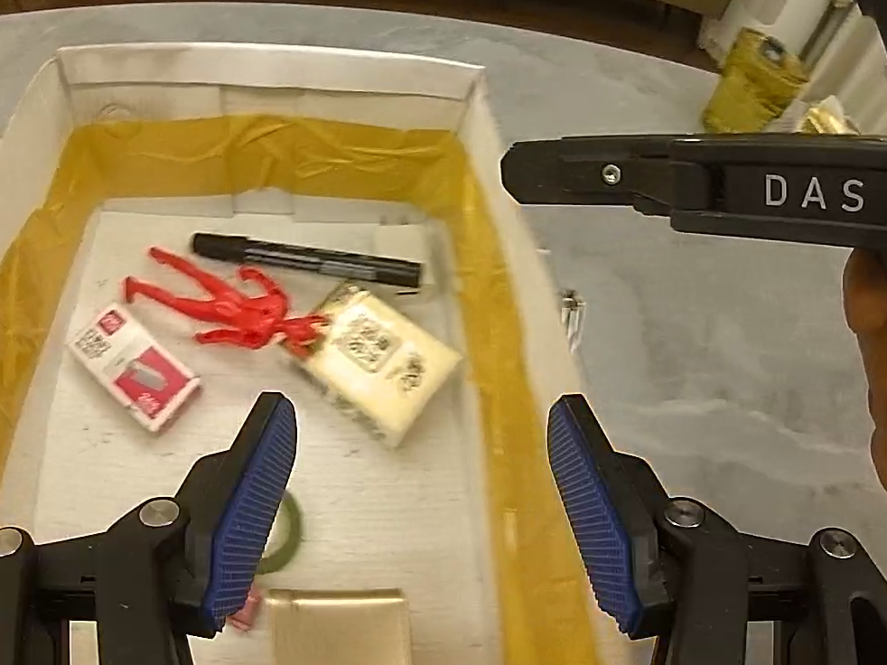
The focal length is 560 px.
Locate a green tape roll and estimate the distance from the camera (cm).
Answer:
286,538, 22.6 cm
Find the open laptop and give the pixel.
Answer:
The camera can't see the open laptop from here.
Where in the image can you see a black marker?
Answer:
313,258
